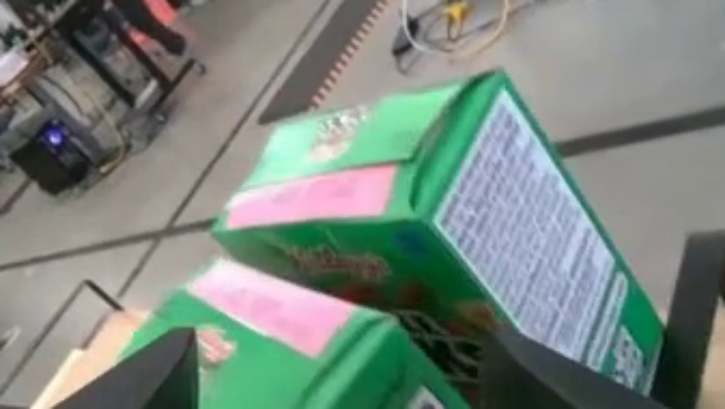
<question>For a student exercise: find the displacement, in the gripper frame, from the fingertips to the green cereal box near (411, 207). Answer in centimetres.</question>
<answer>1 cm right; 2 cm up; 3 cm forward</answer>
